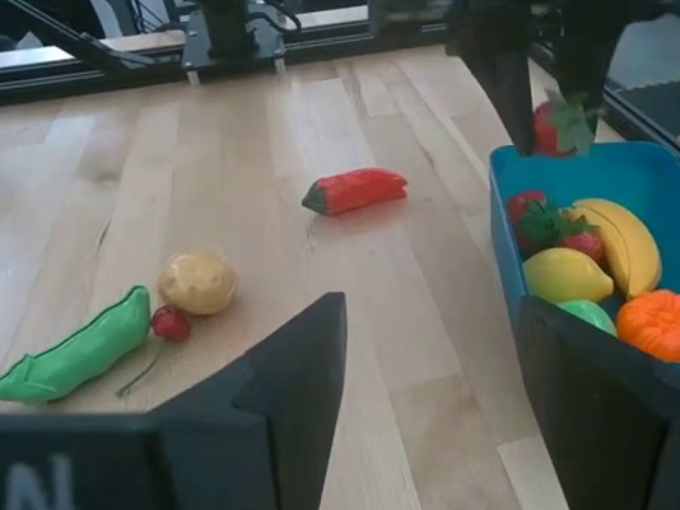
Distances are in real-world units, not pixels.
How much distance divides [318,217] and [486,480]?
0.240 meters

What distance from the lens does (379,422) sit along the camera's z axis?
275 millimetres

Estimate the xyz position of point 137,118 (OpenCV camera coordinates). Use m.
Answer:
(-0.228, -0.155, 0.570)

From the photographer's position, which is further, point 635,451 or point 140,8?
point 140,8

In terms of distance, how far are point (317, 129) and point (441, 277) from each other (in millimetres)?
244

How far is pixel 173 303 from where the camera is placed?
0.331 m

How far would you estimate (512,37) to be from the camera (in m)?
0.239

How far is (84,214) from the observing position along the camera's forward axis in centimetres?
44.7

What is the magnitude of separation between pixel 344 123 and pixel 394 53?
0.192 metres

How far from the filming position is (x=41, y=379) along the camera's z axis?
0.962 feet

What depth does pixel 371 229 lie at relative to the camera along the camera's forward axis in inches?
15.46

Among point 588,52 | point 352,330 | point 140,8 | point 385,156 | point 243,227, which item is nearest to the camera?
point 588,52

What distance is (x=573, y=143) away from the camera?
0.245 m

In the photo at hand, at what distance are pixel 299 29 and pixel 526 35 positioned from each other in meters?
0.493

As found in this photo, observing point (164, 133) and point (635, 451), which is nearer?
point (635, 451)

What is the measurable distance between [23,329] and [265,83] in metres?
0.385

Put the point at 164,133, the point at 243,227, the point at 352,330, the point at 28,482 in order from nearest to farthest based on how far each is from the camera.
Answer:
the point at 28,482 → the point at 352,330 → the point at 243,227 → the point at 164,133

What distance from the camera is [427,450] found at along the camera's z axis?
26.1 centimetres

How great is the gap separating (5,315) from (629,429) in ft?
1.351

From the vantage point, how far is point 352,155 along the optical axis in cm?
47.4

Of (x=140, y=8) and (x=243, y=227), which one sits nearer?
(x=243, y=227)

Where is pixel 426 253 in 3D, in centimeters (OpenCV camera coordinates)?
(6.6, -0.1, 36.6)

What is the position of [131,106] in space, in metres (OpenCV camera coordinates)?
(-0.244, -0.175, 0.594)
